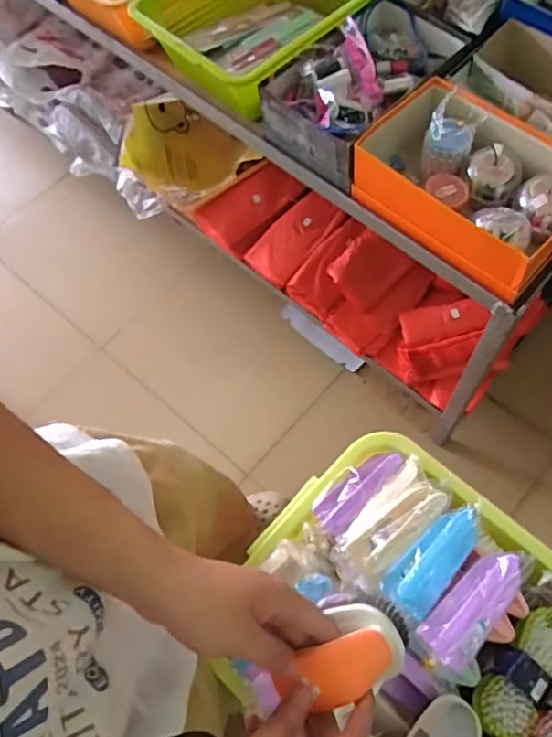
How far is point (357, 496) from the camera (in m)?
0.72
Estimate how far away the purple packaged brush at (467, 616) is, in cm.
59.6
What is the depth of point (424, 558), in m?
0.61
